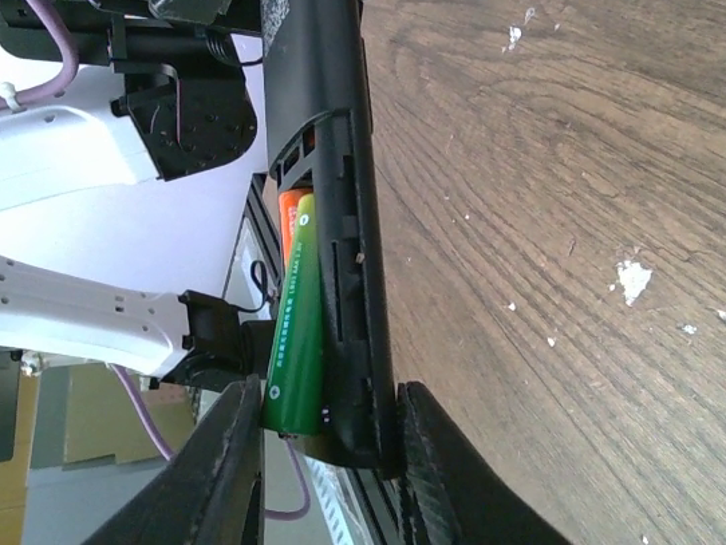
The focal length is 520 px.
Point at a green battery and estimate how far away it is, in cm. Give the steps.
Location: (294, 387)
Edge pixels: (290, 434), (303, 196)
Size in pixels = sqrt((303 - 290)**2 + (434 - 196)**2) = 238 px
Actual size ~ 4.3 cm
Depth = focal length * actual size / size in pixels = 520 * 4.3 / 238 = 9.4 cm
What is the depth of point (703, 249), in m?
0.21
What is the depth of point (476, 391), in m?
0.33
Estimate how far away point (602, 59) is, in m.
0.26
